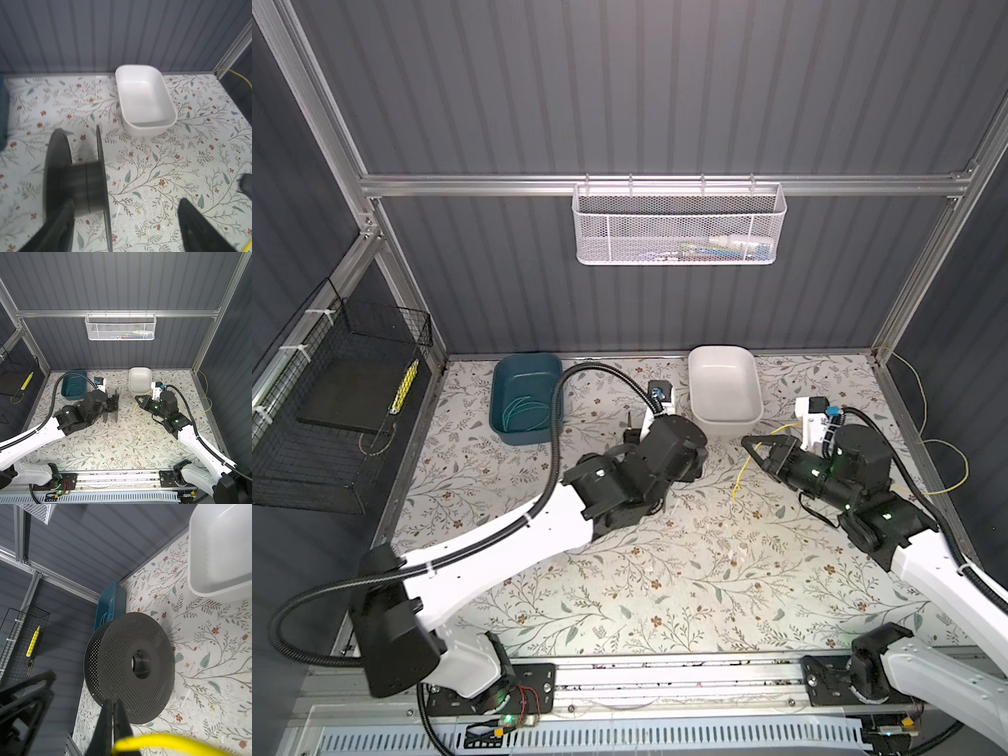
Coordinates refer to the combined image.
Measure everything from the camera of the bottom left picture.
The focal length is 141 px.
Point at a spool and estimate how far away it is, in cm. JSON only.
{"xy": [116, 661], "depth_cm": 25.8}
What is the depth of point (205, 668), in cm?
27.5
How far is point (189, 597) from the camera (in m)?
0.353
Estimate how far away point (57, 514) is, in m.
0.490
